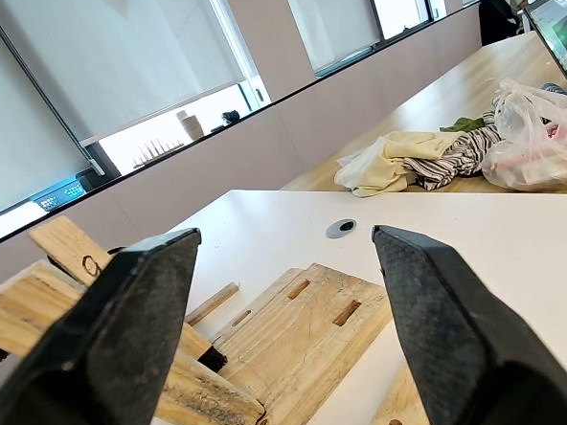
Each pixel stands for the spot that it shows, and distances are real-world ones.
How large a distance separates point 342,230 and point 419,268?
1.474ft

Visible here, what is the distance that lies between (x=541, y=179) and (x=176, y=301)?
0.481 meters

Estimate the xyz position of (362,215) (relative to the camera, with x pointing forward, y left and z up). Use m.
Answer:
(0.526, -0.143, -0.006)

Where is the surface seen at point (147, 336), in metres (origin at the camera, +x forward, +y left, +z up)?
(0.068, 0.033, -0.030)

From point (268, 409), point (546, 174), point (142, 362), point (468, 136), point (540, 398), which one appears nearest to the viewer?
point (540, 398)

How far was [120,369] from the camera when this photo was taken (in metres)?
0.061

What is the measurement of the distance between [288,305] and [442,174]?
1.242 ft

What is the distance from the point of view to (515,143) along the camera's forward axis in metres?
0.429

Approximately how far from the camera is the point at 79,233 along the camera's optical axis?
0.226 metres

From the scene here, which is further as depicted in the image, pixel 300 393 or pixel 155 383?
pixel 300 393

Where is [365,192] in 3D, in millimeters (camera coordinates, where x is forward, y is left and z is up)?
(587, -164, 39)

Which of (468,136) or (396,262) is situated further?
(468,136)

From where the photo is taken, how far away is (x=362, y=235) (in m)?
0.469

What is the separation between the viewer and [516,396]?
0.048 metres

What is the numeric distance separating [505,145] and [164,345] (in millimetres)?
530

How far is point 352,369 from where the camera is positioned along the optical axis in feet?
0.829

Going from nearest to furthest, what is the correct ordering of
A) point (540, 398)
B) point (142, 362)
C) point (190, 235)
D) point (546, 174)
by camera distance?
point (540, 398), point (142, 362), point (190, 235), point (546, 174)

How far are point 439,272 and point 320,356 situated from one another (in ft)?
0.740

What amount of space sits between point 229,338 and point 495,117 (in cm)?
53.4

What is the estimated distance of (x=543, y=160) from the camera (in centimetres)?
39.5

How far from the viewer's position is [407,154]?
1.835 ft

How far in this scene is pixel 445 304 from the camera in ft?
0.198

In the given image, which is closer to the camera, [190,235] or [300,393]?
[190,235]
